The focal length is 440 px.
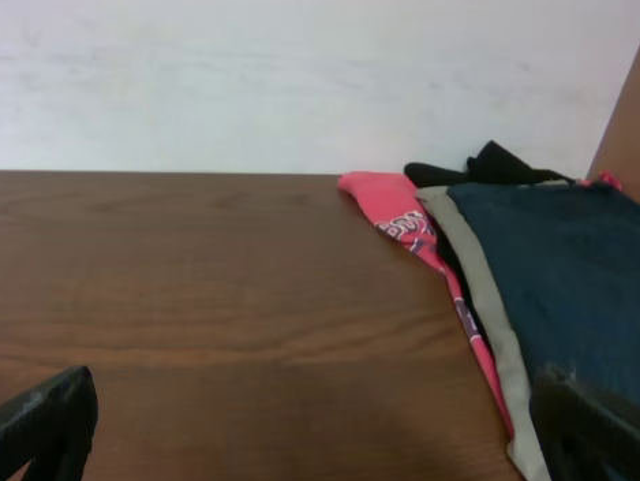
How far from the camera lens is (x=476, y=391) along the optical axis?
0.317m

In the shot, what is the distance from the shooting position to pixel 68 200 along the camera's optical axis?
50.4 centimetres

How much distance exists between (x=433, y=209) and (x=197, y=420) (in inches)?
12.62

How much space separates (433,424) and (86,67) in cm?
52.2

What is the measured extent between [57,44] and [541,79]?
0.606 m

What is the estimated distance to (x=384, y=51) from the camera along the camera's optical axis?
549 mm

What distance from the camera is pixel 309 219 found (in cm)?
51.5

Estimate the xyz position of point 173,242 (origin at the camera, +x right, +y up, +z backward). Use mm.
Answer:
(-149, -2, -448)

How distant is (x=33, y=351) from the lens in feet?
1.017

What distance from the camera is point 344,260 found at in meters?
0.448

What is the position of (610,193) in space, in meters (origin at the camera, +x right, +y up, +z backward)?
(0.326, 0.053, -0.500)

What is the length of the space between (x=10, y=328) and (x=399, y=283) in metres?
0.324

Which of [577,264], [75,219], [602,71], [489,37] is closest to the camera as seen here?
[577,264]

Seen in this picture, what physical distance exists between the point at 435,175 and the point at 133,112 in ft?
1.321

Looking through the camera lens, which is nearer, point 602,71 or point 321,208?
point 321,208

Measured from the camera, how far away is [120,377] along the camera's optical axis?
29.8cm

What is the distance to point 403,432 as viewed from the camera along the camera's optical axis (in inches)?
11.15

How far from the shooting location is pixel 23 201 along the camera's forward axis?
49.2cm

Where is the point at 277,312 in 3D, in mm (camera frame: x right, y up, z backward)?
(-36, -60, -371)

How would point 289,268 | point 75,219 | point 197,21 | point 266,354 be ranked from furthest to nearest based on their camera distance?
point 197,21 → point 75,219 → point 289,268 → point 266,354

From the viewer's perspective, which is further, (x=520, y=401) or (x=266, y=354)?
(x=266, y=354)

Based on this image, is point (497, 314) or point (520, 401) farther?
point (497, 314)
